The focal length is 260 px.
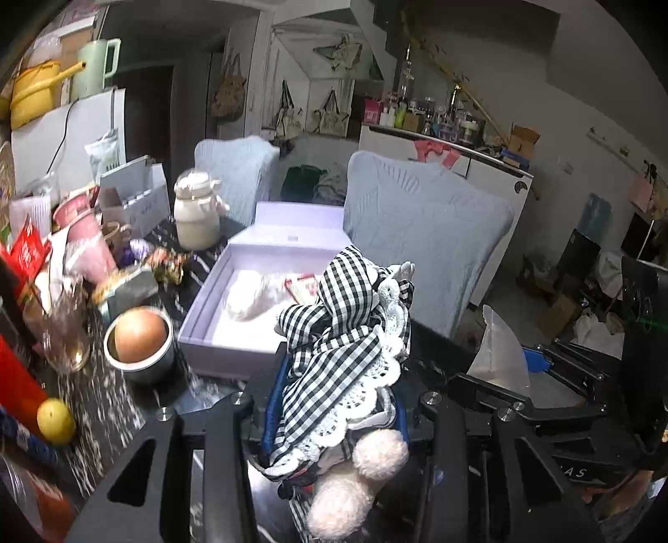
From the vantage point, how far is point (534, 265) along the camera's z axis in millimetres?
1823

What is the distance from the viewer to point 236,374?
0.879ft

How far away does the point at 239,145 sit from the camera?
68.0 centimetres

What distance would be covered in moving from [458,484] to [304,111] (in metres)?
2.478

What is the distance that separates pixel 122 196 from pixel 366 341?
2.280 feet

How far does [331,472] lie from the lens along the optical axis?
0.070 m

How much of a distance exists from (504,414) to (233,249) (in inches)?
17.00

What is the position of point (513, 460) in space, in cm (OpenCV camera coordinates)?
(4.9, 4.9, 4.4)

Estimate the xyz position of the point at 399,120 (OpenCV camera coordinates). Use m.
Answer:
(0.433, -1.063, 1.400)

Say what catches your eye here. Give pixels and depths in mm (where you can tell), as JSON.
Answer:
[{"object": "yellow fruit", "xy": [56, 420]}, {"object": "black-and-white checked cloth doll", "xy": [342, 343], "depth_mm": 88}, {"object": "glass", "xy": [67, 338]}, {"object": "cream jar", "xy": [196, 216], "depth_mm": 429}, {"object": "black marble table", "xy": [105, 401]}, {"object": "open lilac box", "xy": [217, 330], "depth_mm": 323}]

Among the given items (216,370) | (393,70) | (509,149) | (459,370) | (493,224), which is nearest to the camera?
(216,370)

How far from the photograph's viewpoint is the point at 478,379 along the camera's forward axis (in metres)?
0.123

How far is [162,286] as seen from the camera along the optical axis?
380 millimetres

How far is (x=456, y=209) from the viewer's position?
0.548 meters

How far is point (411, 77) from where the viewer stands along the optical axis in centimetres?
141.5

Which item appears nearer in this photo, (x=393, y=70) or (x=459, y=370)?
(x=459, y=370)

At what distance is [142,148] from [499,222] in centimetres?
393.1

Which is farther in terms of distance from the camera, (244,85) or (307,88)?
(307,88)
